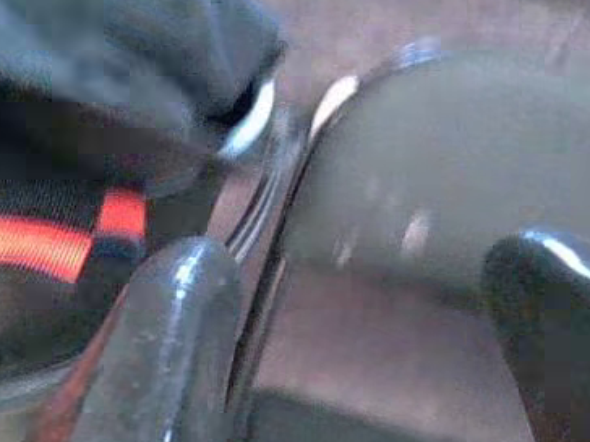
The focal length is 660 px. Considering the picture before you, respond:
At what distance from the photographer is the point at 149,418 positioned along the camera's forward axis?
0.191 ft

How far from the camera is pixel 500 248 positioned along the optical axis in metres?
0.101

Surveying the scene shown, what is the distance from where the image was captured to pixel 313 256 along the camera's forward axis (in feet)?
1.559

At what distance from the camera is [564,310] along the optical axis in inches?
3.08

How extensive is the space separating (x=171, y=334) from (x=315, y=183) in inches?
15.74

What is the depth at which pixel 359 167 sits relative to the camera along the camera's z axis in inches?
18.27

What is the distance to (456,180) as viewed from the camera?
18.55 inches

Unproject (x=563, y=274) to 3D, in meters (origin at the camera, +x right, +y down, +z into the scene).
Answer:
(0.032, 0.007, 0.081)

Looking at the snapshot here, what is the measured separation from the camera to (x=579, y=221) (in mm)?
479

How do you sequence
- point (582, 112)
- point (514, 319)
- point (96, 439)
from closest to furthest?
point (96, 439) → point (514, 319) → point (582, 112)

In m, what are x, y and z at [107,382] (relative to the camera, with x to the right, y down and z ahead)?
(-0.018, 0.016, 0.061)

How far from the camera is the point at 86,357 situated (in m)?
0.067

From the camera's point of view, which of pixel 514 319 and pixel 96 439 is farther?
pixel 514 319

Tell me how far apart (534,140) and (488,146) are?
0.032 meters

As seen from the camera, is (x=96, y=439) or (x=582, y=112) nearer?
(x=96, y=439)

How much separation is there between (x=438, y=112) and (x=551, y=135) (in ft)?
0.270

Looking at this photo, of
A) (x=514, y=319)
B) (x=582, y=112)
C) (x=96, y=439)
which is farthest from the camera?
(x=582, y=112)

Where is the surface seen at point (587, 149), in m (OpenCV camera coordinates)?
(0.206, -0.049, 0.478)

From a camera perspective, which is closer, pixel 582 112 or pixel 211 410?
pixel 211 410

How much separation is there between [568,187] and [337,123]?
0.171 m

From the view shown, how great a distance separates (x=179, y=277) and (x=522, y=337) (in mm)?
48

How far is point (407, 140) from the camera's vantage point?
0.466 meters

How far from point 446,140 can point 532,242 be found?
38.8 centimetres
